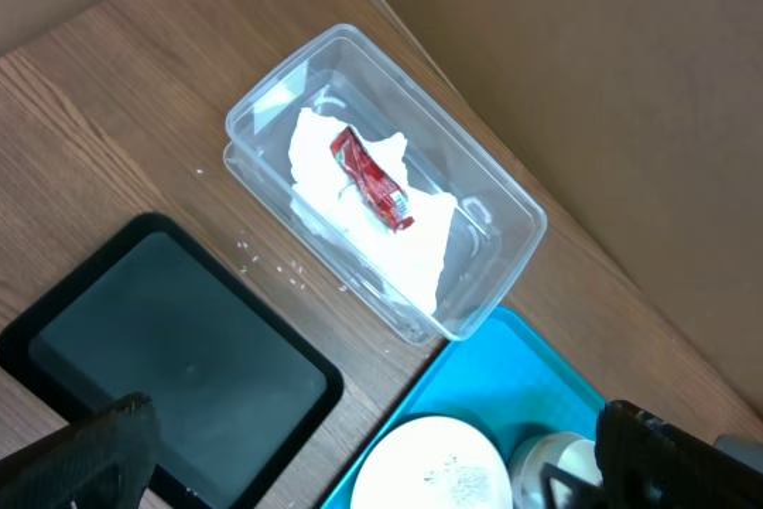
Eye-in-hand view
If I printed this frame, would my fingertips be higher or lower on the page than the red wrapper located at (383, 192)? Lower
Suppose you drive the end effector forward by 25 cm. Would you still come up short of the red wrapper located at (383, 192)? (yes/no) Yes
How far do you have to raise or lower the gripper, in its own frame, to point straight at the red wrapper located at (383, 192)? Down: 9.7 cm
